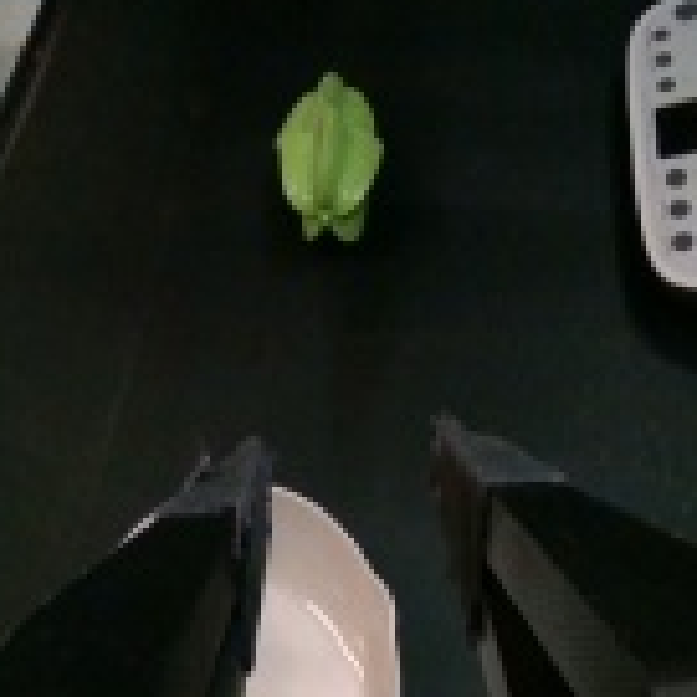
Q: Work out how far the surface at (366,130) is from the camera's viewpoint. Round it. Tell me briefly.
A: Somewhere near 38 cm.
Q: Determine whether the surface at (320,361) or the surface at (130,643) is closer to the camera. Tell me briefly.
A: The nearer one is the surface at (130,643).
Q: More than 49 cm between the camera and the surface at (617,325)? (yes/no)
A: no
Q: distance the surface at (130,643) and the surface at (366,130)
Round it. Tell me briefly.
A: Around 31 cm, point to point.
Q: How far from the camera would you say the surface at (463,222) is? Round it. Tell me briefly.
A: About 39 cm.
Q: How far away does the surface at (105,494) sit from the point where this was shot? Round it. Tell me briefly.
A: It's about 33 cm away.
